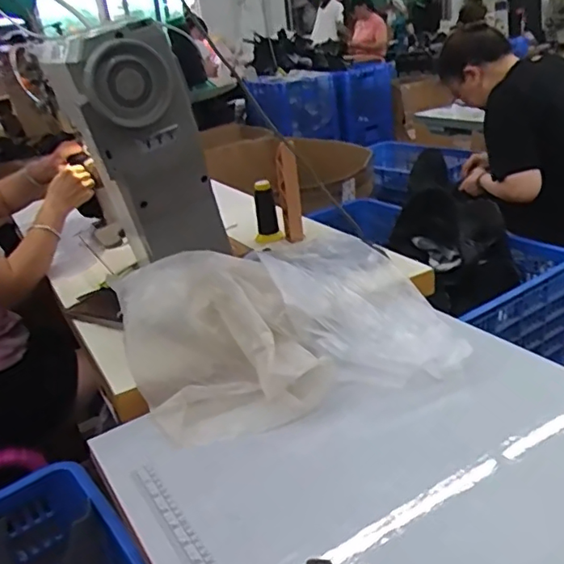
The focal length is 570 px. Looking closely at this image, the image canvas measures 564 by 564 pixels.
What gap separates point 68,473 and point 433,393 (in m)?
0.544

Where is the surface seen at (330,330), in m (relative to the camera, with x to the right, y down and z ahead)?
(0.063, 0.064, 0.748)

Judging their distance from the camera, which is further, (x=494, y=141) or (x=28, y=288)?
(x=494, y=141)

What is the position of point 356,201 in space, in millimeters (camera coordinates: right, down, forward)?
(260, -279, 1976)

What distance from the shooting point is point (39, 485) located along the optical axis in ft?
2.709

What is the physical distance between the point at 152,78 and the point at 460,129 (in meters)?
2.015

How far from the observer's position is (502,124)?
146.2cm

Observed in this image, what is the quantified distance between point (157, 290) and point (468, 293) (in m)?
0.845

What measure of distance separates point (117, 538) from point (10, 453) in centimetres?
43.5

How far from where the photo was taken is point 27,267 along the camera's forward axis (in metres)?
1.062

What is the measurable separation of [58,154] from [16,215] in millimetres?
248

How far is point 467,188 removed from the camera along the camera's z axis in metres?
1.700

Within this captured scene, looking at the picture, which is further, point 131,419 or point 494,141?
point 494,141

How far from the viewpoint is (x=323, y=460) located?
70.1 centimetres

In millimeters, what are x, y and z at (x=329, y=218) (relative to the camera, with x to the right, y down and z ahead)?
(154, -206, 1848)

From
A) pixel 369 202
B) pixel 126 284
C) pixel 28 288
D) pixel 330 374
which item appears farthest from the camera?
pixel 369 202

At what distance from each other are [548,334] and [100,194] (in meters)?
1.088

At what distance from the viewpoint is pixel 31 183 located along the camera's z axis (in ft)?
4.264

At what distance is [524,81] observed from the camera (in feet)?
4.629

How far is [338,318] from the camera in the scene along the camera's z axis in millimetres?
770

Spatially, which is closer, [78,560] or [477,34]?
[78,560]

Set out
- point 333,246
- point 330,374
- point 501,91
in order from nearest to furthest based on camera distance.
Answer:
point 330,374, point 333,246, point 501,91

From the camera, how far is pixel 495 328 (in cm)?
125.0
